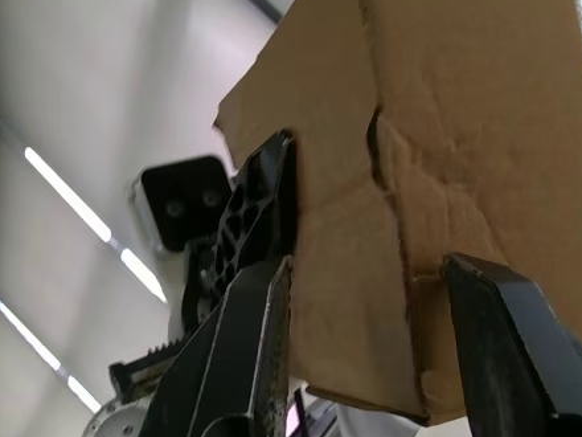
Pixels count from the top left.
Estimate how far the spot at pixel (437, 127) lies from the spot at pixel (471, 130) in the physical scene. (Unit: centimetres)
Answer:
1.0 centimeters
Which is at a greater distance from the camera, the spot at pixel (471, 130) or the spot at pixel (248, 301)?
Answer:
the spot at pixel (471, 130)
Distance of the spot at pixel (437, 127) from the lens (centimetres)?
Answer:
10.7 centimeters
How much distance separates the camera from the spot at pixel (372, 41) (centimetres)?
Answer:
10.3 centimeters
What is the depth value of the spot at pixel (495, 317) (centimetres)?
Answer:
7.1 centimeters
So which is further, the spot at pixel (412, 86) or the spot at pixel (209, 298)?
Answer:
the spot at pixel (209, 298)
How far does the spot at pixel (248, 301) sit from the spot at pixel (372, 41) (centimetres)?
Answer:
5.8 centimeters
